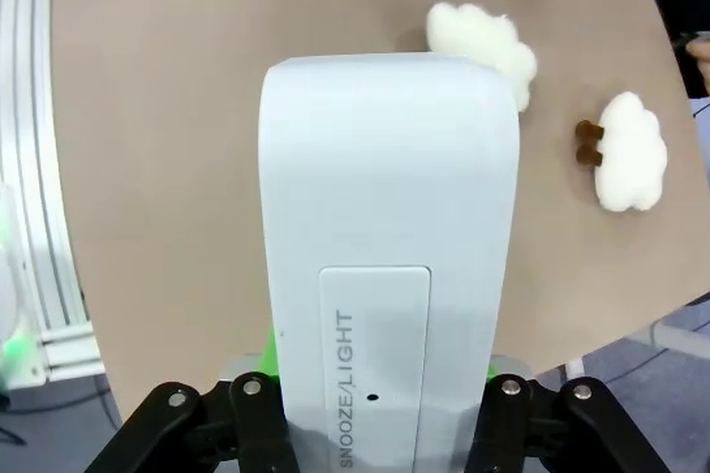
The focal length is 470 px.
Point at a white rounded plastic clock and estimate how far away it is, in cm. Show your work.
Pixel: (384, 215)
Opposite edges: (268, 279), (504, 272)
Size in the image = √((504 − 268)² + (279 − 272)²) = 236 px
Actual size ≈ 4.3 cm
Distance = focal length × actual size ÷ size in the image = 470 × 4.3 ÷ 236 = 8.6 cm
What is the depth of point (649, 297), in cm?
38.0
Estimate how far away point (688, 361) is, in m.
1.291
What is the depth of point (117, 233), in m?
0.339
